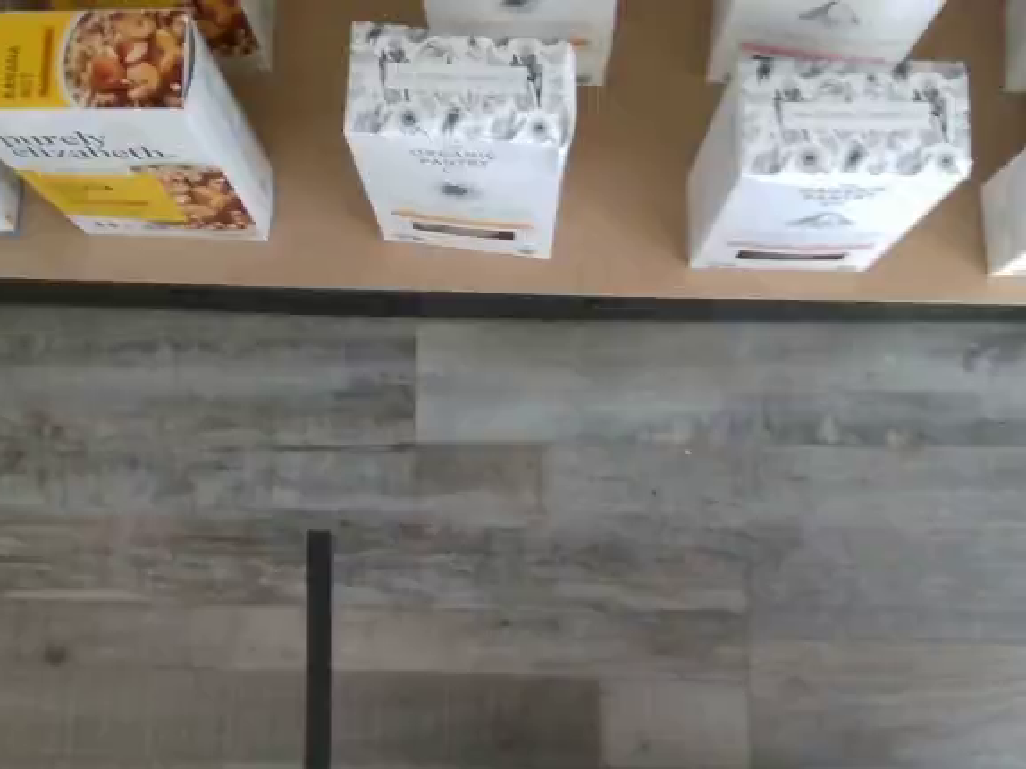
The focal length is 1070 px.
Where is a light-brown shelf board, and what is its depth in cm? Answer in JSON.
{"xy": [621, 245], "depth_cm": 76.0}
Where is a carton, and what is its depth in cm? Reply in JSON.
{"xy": [111, 111], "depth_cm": 57.5}
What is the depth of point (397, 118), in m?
0.59
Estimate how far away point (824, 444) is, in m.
0.81
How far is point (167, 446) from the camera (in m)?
0.83
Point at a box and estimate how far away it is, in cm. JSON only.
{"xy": [458, 120], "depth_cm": 58.3}
